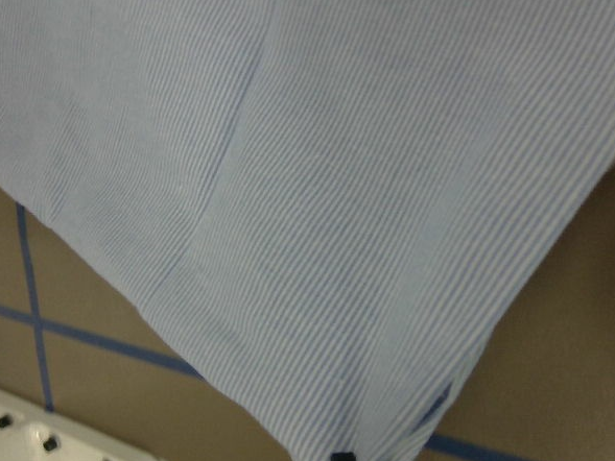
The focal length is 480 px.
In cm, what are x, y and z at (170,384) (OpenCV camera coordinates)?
(-8.8, 9.9, 31.3)

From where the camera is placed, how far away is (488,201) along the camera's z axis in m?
0.179

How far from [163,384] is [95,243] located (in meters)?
0.103

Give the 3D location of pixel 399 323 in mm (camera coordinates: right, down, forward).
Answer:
(37, 38, 197)

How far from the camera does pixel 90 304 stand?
33.2cm

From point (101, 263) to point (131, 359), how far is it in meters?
0.082

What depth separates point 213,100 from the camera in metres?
0.229

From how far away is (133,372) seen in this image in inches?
12.96

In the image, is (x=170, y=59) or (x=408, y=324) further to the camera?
(x=170, y=59)

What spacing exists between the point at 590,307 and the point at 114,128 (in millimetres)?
247

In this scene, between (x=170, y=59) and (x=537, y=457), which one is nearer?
(x=537, y=457)

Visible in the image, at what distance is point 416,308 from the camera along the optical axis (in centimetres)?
19.2

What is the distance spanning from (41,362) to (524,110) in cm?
38.2

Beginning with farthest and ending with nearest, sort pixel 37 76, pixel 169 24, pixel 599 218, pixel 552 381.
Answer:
pixel 37 76 → pixel 169 24 → pixel 552 381 → pixel 599 218

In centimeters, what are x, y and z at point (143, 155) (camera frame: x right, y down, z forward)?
(-8.8, -4.0, 25.9)

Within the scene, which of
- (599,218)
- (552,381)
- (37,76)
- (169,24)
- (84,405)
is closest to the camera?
(599,218)

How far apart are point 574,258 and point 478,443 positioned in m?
0.097

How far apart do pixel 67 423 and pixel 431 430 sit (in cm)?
31.4

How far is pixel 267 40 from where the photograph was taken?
0.215 metres

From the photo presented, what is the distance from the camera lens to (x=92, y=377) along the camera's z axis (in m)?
0.353

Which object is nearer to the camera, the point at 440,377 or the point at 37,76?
the point at 440,377

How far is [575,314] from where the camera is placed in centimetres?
19.0

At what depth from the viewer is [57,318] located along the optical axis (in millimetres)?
357
